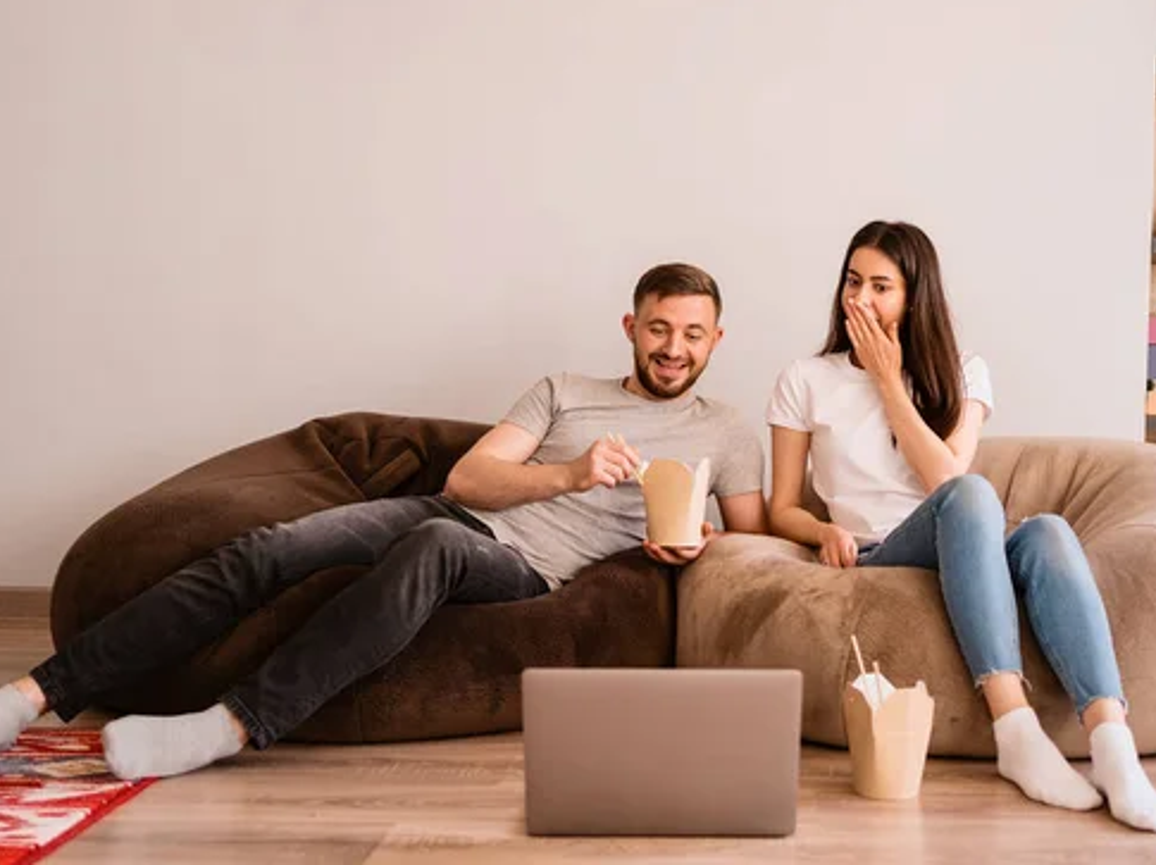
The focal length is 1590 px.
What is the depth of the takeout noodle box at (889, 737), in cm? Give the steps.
Opposite edges: (884, 677), (884, 801)
Physical size ≈ 17.6 cm
Apparent size = 801 − 677 = 124 px
Distance = focal length × physical size / apparent size = 1590 × 17.6 / 124 = 225.7 cm
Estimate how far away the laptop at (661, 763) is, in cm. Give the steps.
Opposite edges: (523, 752), (801, 752)
Physical size ≈ 35.4 cm
Apparent size = 801 − 523 = 278 px
Distance = focal length × physical size / apparent size = 1590 × 35.4 / 278 = 202.5 cm
